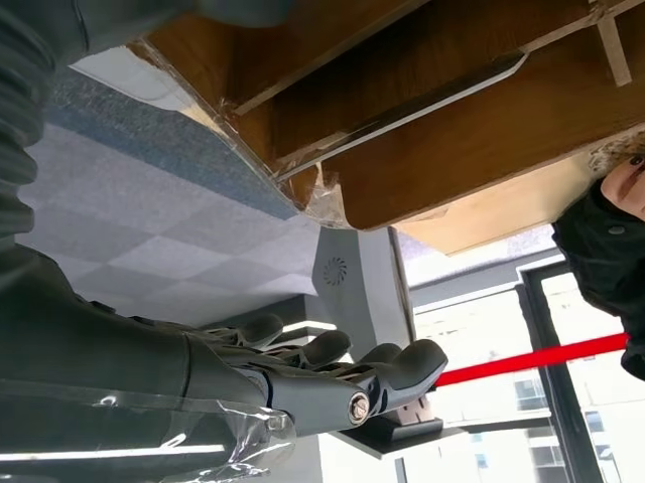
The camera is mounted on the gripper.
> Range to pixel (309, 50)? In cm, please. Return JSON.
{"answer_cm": 12.7}
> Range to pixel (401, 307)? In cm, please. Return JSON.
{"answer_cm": 150.0}
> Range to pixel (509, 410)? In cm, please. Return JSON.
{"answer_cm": 326.4}
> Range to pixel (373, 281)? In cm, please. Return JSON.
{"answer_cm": 134.8}
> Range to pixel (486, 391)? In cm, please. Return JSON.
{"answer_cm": 341.1}
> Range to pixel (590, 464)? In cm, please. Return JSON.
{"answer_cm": 278.2}
